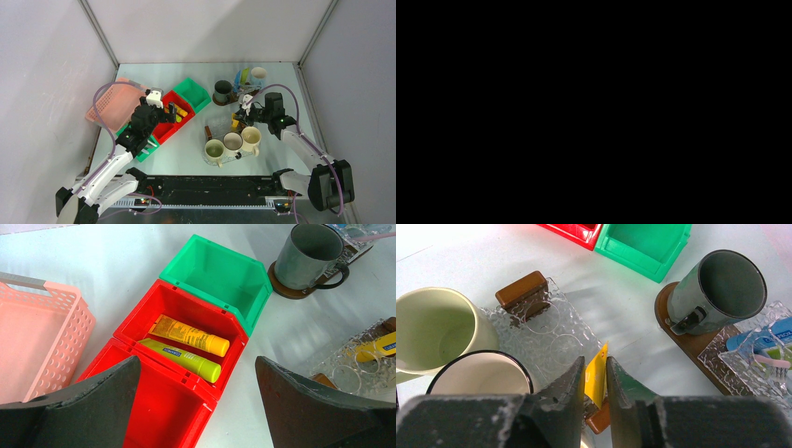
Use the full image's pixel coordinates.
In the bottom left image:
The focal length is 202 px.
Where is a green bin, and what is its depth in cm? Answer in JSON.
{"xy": [219, 275], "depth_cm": 42.0}
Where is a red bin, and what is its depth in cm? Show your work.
Pixel: (140, 315)
Edges: (138, 304), (235, 363)
Size in the image = √((235 - 138)² + (363 - 304)²) = 114 px
Real size ≈ 18.3 cm
Depth = focal length · real size / size in the image = 202 · 18.3 / 114 = 32.4 cm
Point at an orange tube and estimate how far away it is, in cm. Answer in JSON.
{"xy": [189, 335], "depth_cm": 33.5}
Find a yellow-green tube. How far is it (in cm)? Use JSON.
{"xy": [187, 359], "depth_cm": 29.8}
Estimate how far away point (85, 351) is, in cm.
36.0
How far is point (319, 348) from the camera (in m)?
0.380
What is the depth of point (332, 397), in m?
0.072
